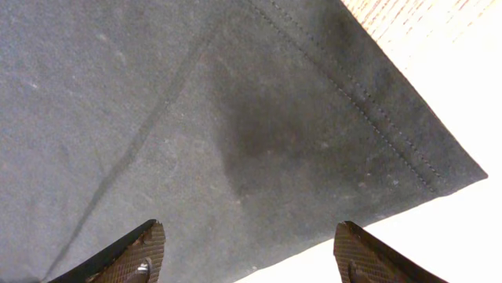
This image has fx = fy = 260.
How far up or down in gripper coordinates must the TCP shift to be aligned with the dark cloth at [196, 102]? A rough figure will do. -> up: 3 centimeters
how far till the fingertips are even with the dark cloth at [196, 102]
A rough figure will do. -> 6 centimeters
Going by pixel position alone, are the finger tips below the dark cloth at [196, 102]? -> yes
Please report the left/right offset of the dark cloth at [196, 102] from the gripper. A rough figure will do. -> left: 3 centimeters
